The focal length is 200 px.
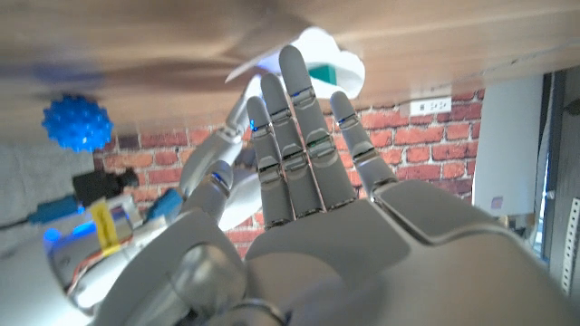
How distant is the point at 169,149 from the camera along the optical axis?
853 mm

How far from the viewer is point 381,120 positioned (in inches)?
30.96
